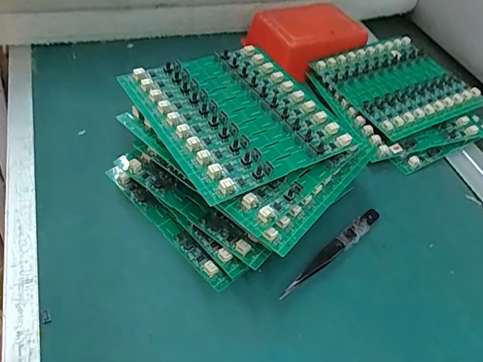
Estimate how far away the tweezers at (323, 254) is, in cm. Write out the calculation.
Edges: (279, 298), (378, 212)
Actual size across the view ≈ 9.9 cm
Size in pixels = sqrt((378 - 279)^2 + (298 - 212)^2) = 131 px
Focal length ≈ 430 px
Depth = focal length * actual size / size in pixels = 430 * 9.9 / 131 = 32.5 cm
